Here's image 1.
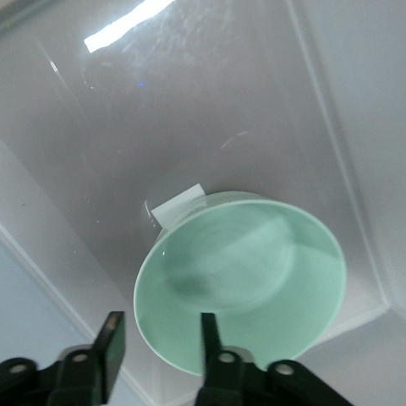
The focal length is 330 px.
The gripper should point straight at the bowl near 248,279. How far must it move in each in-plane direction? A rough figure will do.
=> 56mm right, 6mm up.
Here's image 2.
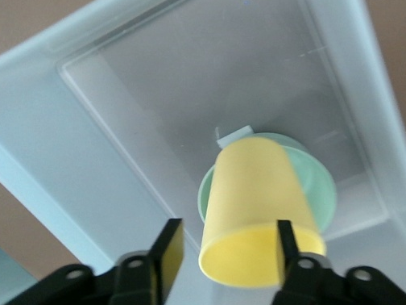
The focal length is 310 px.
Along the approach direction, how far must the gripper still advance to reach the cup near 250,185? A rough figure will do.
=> 53mm.
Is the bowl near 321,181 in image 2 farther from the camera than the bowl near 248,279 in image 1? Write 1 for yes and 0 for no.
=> 1
